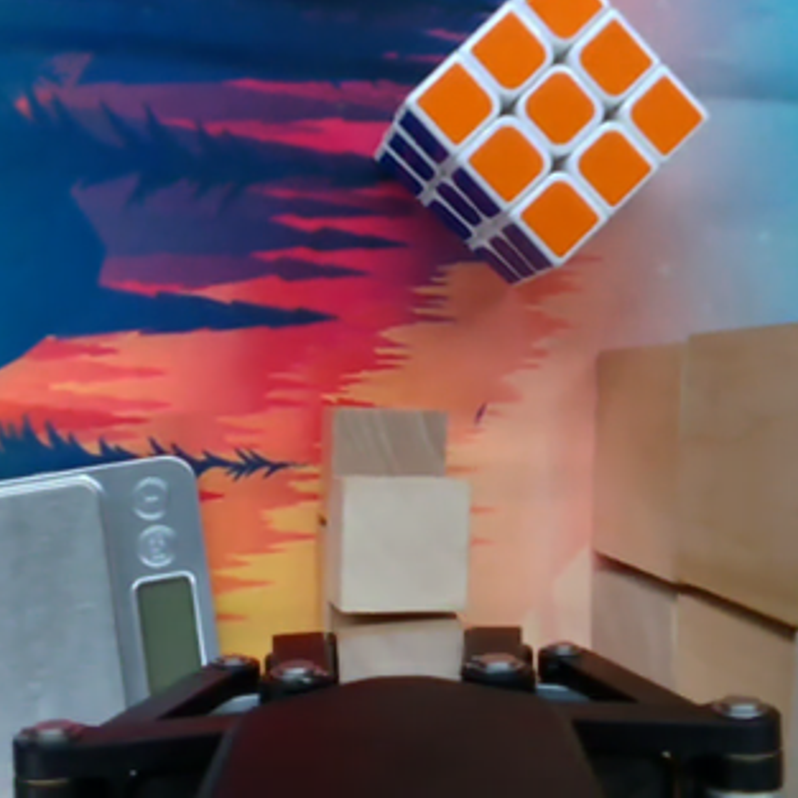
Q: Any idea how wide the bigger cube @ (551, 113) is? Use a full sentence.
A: From the image, the width of the bigger cube @ (551, 113) is estimated at 7.1 centimeters.
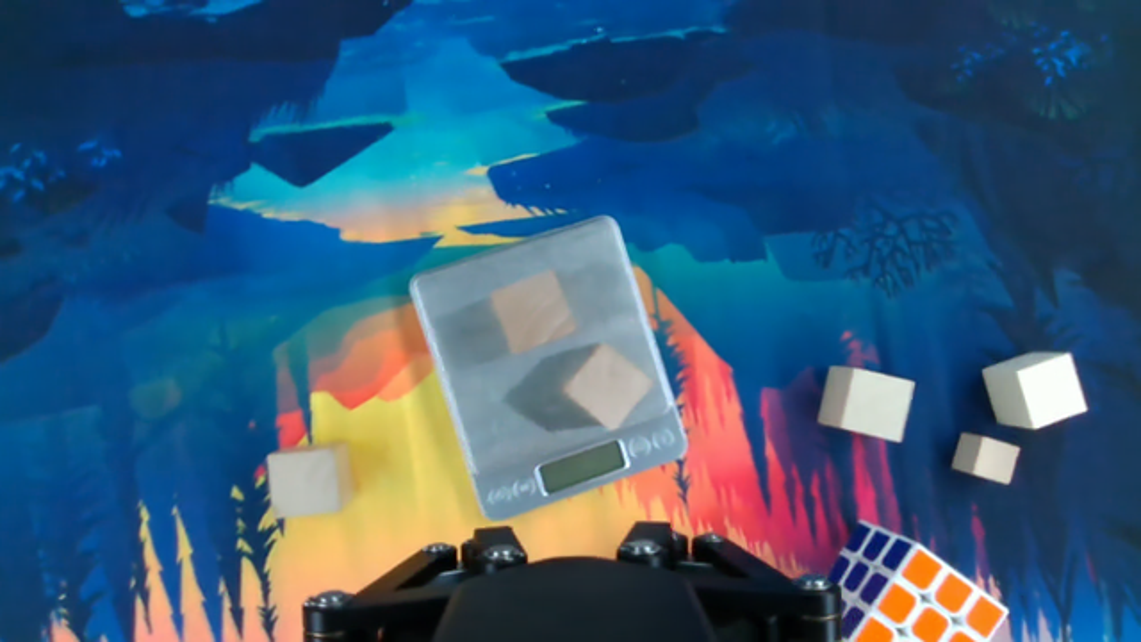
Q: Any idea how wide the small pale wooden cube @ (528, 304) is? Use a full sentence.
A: From the image, the width of the small pale wooden cube @ (528, 304) is estimated at 3.1 centimeters.
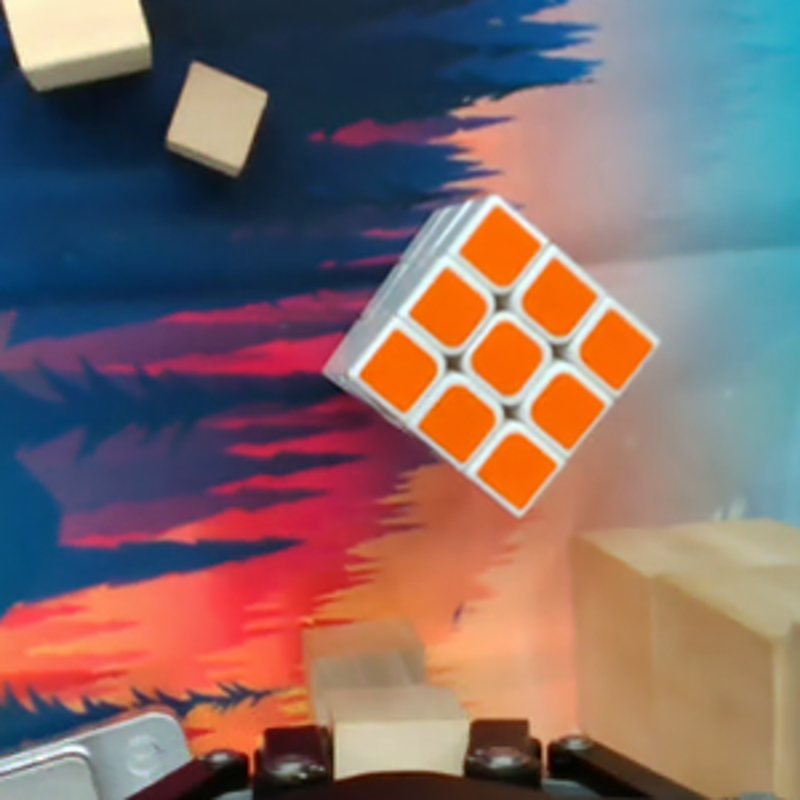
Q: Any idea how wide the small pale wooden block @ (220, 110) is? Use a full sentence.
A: From the image, the width of the small pale wooden block @ (220, 110) is estimated at 2.1 centimeters.
